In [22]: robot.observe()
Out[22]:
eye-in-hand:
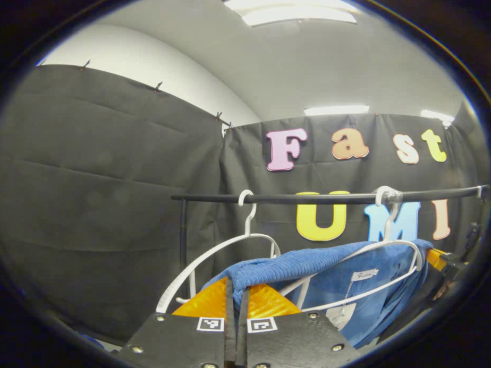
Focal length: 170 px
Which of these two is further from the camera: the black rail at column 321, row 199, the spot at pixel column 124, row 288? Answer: The spot at pixel column 124, row 288, it's more distant.
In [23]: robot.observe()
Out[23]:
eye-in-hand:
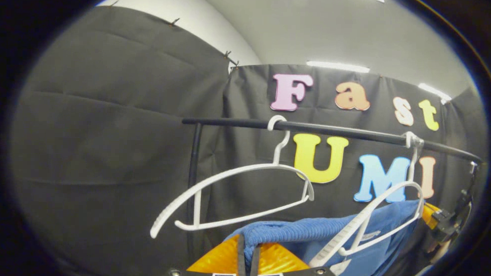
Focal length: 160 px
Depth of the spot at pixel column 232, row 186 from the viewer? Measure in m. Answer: 1.036 m.
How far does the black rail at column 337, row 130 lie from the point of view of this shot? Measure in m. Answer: The depth is 0.293 m.
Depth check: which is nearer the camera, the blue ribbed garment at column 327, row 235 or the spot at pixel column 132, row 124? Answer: Going with the blue ribbed garment at column 327, row 235.
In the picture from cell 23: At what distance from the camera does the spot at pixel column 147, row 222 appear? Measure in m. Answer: The depth is 0.646 m.
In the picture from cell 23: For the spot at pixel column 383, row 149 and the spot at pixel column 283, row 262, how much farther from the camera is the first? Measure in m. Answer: The gap is 0.674 m.
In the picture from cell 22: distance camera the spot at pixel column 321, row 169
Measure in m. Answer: Estimated at 1.059 m.
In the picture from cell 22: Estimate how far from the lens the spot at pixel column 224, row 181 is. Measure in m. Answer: The camera is 1.350 m from the spot at pixel column 224, row 181.
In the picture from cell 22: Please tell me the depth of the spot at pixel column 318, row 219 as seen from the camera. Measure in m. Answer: The spot at pixel column 318, row 219 sits about 0.918 m away.
